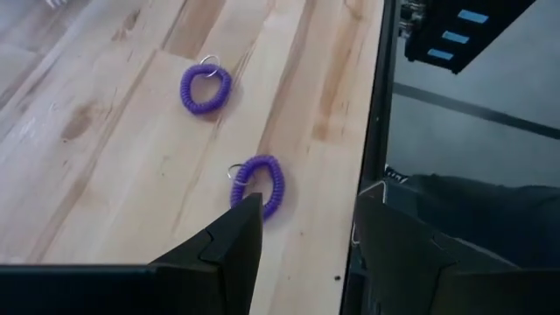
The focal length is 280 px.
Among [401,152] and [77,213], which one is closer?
[77,213]

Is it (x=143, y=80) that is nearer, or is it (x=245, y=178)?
(x=245, y=178)

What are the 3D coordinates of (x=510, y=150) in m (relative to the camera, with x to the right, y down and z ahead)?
(1.127, -0.044, 1.380)

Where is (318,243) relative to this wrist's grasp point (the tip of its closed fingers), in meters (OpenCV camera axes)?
(0.020, 0.048, 0.117)

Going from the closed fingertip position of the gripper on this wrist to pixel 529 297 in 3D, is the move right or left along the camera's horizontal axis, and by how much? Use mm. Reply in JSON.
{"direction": "right", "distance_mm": 24}

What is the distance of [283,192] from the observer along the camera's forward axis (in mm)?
240

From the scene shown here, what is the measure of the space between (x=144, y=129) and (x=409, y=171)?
1232 mm

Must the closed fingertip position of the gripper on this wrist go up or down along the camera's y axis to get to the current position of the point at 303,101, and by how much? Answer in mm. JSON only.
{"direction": "up", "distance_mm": 76}

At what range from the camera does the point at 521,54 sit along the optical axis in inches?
65.60

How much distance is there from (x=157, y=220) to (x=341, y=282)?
0.493ft

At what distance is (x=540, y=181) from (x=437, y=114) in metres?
0.565

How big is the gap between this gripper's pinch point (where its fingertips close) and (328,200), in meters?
0.136

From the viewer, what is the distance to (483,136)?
1.395m

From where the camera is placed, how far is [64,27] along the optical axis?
282mm

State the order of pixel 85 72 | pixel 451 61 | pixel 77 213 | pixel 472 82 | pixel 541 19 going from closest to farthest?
pixel 77 213
pixel 85 72
pixel 451 61
pixel 472 82
pixel 541 19

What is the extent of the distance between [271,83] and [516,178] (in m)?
1.536

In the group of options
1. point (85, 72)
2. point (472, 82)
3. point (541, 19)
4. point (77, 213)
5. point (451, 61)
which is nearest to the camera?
point (77, 213)

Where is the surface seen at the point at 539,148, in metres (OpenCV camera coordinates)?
(1.296, -0.058, 1.410)

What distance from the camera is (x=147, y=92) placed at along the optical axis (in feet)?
0.864

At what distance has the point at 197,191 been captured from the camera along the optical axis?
232mm

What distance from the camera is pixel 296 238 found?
226mm

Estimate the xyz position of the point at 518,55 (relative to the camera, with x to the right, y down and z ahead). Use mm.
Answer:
(1403, -618, 1661)

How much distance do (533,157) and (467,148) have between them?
0.349 meters

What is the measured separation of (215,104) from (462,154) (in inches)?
55.79

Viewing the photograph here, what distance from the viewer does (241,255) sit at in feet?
0.235

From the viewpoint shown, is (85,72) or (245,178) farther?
(85,72)

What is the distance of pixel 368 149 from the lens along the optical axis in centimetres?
26.7
